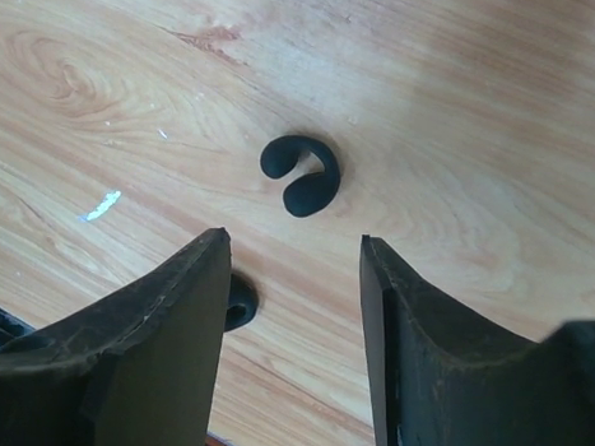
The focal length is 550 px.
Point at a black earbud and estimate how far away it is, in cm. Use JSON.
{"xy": [310, 191], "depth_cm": 17.4}
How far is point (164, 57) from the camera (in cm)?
18.3
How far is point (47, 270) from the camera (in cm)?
26.8
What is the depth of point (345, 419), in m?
0.235
